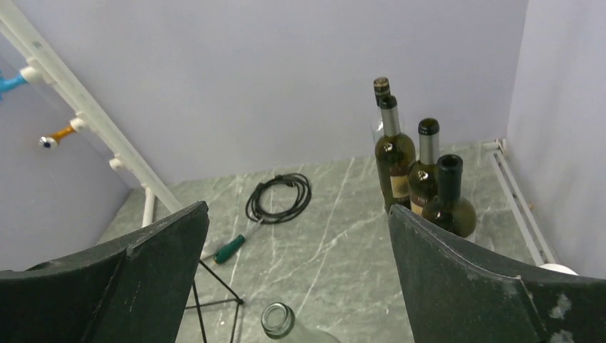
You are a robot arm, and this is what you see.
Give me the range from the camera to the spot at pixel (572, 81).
approximately 46.7 centimetres
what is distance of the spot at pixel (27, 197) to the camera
approximately 78.8 centimetres
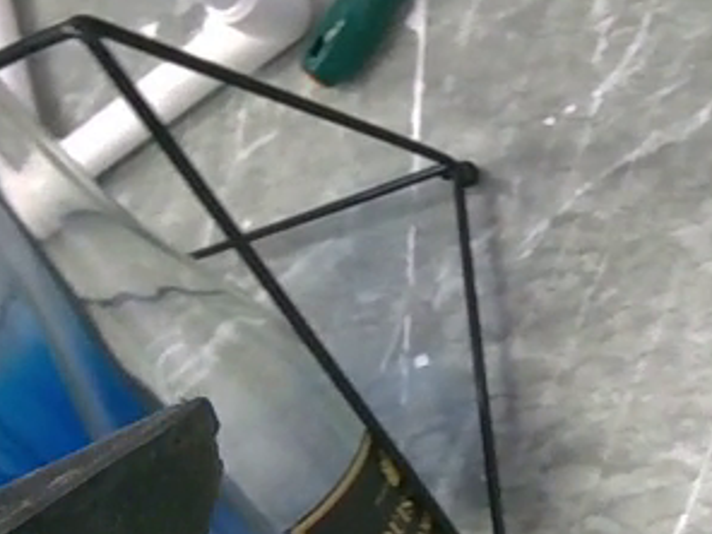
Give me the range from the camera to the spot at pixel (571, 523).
approximately 42.2 centimetres
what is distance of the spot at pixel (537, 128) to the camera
approximately 45.6 centimetres
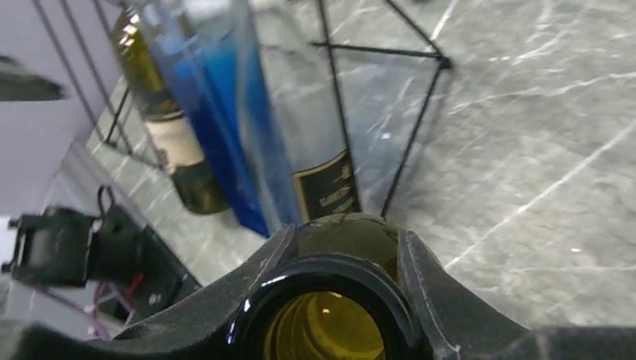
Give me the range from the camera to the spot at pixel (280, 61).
approximately 35.2 centimetres
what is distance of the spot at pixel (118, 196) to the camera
approximately 74.4 centimetres
